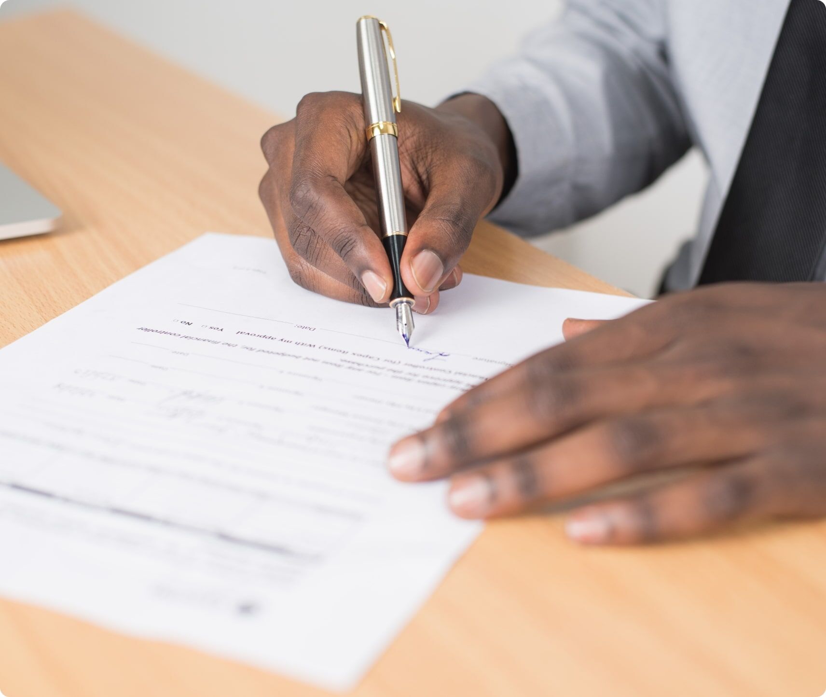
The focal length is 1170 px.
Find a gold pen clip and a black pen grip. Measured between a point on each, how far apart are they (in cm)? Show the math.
Gold pen clip: at (395, 66), depth ≈ 52.5 cm
Black pen grip: at (395, 264), depth ≈ 46.5 cm
Difference in the image plane ≈ 9.3 cm
Depth difference = 52.5 - 46.5 = 6.0 cm
Distance = √(difference in the image plane² + depth difference²) = √(9.3² + 6.0²) = 11.1 cm
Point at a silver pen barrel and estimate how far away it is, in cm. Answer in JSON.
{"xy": [386, 155], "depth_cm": 49.0}
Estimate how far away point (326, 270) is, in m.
0.49
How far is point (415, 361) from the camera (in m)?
0.45
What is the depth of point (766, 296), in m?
0.42
